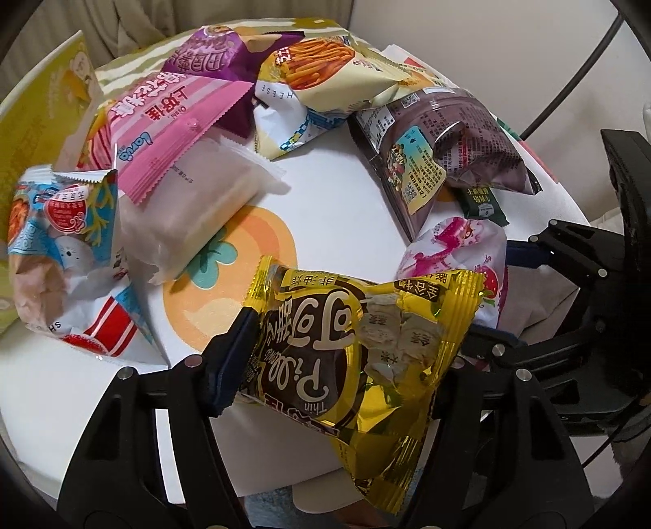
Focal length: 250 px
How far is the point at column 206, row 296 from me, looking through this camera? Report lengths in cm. 12.8 cm
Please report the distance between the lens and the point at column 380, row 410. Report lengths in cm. 6.8 cm
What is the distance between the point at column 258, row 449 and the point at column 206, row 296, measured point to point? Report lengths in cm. 8.8 cm
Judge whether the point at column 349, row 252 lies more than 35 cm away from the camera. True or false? false
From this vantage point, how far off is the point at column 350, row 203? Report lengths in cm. 16.5 cm
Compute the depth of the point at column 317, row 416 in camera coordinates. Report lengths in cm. 7.4 cm
